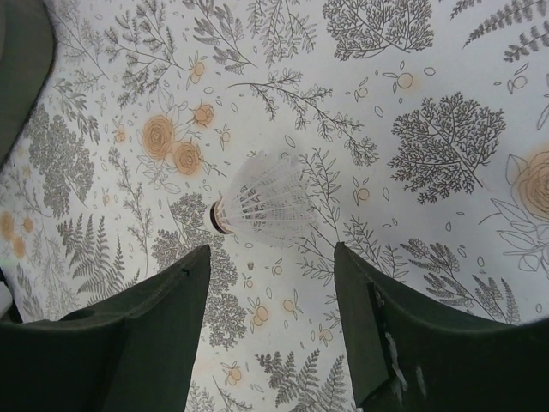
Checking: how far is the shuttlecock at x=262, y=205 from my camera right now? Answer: 9.9 in.
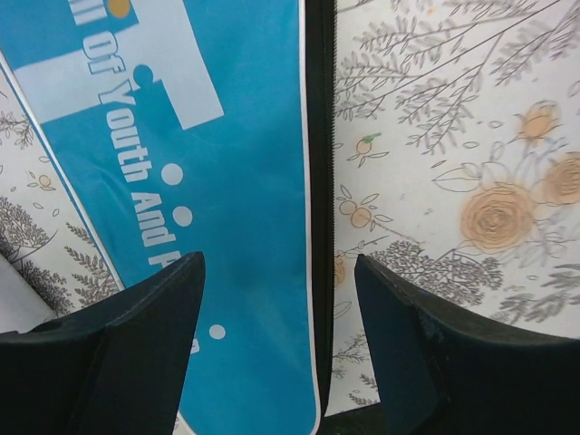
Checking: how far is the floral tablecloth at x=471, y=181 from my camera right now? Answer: 7.8 in.
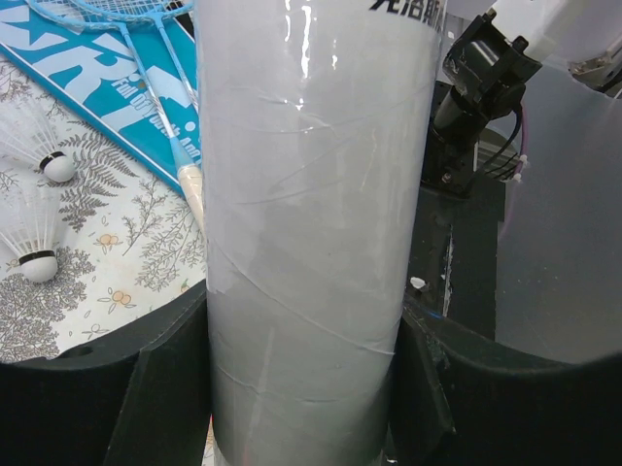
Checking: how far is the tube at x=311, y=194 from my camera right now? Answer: 3.0 in.
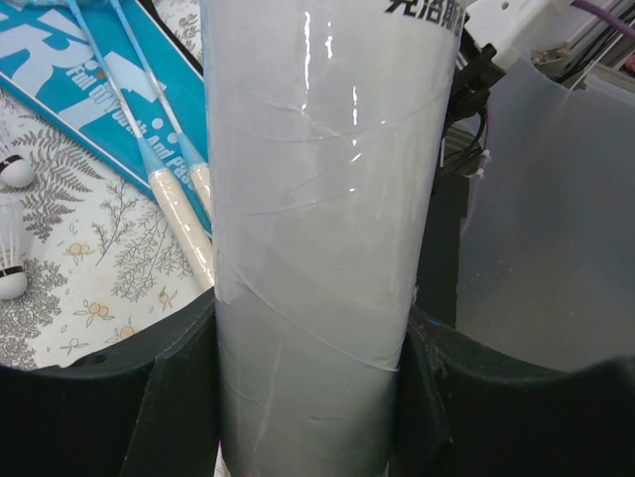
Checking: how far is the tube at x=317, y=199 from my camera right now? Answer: 3.0 in.
